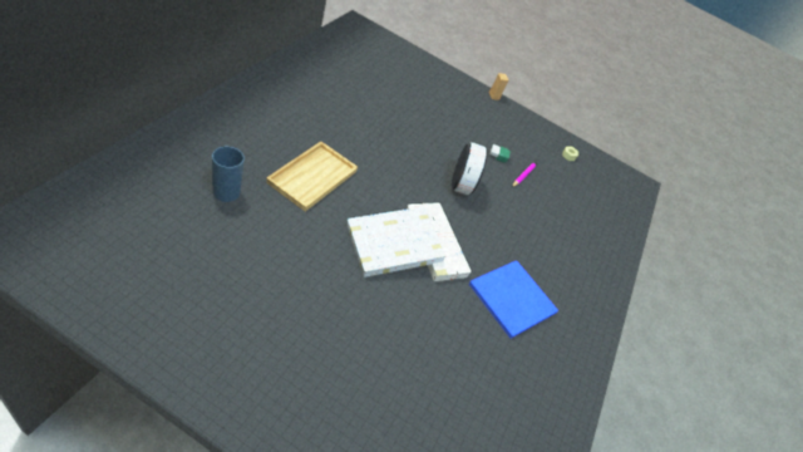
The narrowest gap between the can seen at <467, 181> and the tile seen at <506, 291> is 136 mm.
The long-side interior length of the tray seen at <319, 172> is 123 mm.
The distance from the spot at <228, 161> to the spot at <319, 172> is 149 mm.
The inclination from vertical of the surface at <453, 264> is 90 degrees.
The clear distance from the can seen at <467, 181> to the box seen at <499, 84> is 263 mm.
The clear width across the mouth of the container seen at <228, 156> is 40 mm.
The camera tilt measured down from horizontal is 46 degrees.
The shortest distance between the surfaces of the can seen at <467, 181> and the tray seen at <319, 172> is 164 mm.
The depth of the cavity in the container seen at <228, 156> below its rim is 67 mm.
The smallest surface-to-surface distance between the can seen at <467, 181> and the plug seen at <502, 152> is 76 mm.
